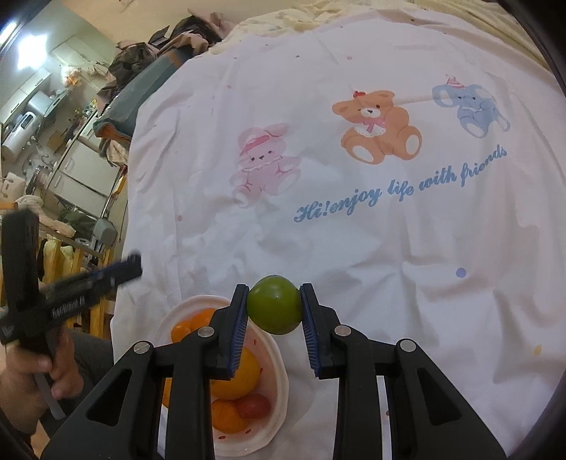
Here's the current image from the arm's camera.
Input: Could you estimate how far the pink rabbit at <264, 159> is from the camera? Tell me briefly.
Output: Maybe 30.5 centimetres.
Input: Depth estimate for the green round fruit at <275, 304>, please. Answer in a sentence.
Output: That's 10.7 centimetres.
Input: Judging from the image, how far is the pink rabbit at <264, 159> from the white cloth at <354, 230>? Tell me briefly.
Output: Close to 17.3 centimetres.
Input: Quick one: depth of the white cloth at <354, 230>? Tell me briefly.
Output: Looks like 20.4 centimetres.
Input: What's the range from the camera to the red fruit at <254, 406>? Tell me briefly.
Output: Maybe 15.6 centimetres.
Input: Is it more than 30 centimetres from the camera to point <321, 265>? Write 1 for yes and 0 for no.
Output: 0
